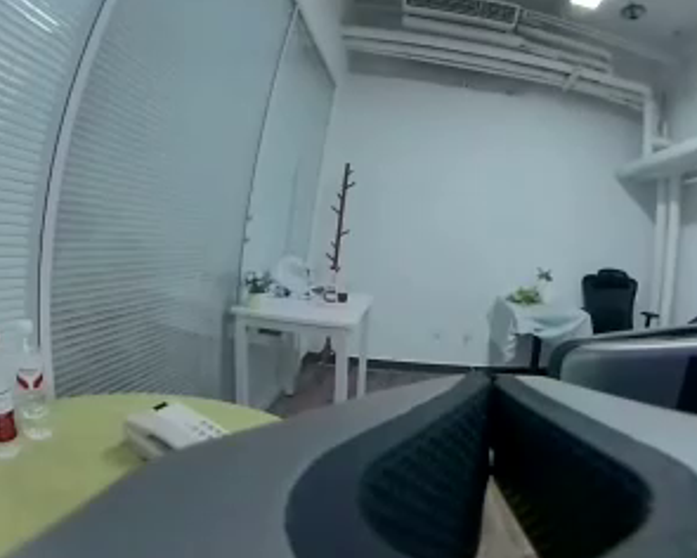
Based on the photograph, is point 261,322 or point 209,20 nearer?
point 209,20

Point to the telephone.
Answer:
(171, 429)

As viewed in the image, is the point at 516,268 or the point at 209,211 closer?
the point at 209,211

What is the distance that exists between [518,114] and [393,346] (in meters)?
2.41

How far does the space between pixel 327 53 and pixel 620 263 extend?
3.21m

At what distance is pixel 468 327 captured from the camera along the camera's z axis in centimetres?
308.3

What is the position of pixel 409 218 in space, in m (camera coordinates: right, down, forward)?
(0.508, -0.509, 3.024)

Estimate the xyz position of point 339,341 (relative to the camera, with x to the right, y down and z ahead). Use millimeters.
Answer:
(-50, 301, 1811)

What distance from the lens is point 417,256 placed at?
3059mm

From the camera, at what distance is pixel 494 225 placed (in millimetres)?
2914

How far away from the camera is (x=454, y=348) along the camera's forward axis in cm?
313.3

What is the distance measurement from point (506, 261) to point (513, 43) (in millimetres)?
1895

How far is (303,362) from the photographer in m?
3.27

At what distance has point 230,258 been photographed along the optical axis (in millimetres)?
1824

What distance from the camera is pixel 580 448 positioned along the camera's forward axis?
0.221 feet

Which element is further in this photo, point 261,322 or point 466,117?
point 466,117

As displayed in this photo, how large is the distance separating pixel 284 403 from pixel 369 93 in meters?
2.57

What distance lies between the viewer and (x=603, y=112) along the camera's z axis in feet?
8.44
